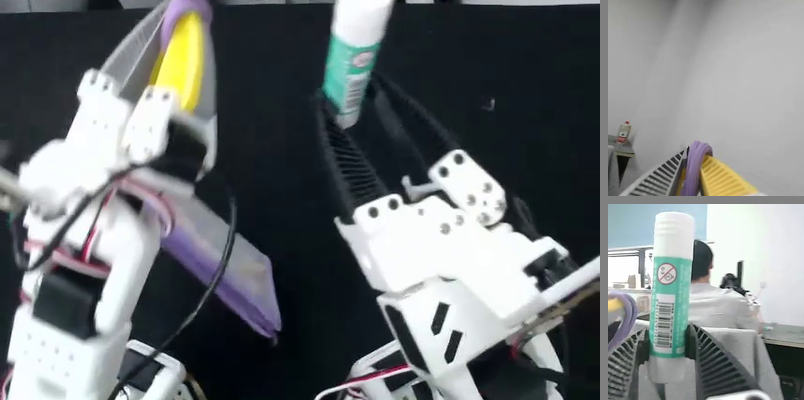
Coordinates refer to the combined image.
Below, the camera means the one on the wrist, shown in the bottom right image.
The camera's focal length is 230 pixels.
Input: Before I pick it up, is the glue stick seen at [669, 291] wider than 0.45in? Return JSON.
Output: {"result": true}
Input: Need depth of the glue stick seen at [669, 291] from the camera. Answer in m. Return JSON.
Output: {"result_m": 0.125}
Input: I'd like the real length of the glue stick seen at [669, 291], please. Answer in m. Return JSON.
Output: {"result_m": 0.093}
